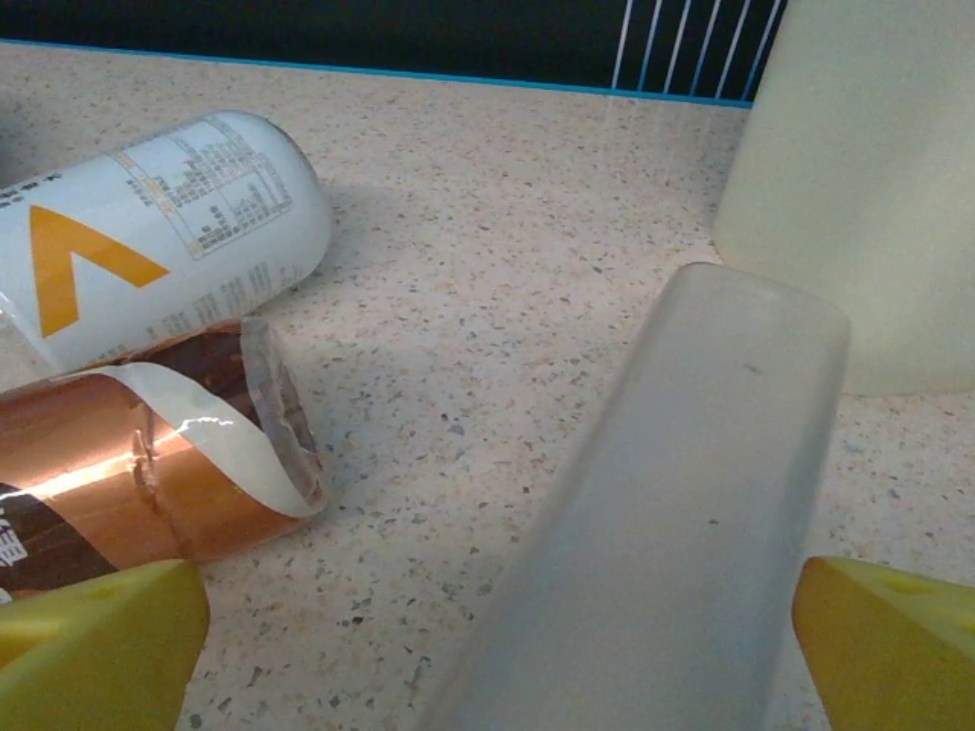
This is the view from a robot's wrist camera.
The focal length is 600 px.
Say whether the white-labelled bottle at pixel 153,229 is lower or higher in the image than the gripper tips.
higher

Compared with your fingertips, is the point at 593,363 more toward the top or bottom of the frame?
top

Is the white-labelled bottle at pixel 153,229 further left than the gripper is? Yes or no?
yes

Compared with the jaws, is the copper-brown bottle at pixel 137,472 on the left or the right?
left

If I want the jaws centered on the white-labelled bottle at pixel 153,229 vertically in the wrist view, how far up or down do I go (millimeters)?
33 up

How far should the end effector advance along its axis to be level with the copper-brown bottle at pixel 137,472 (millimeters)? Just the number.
33

